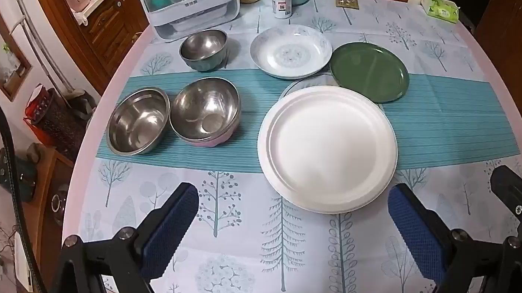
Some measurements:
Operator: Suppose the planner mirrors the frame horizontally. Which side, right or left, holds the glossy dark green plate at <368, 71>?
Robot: left
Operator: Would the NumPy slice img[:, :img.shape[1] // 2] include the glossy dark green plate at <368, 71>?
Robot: no
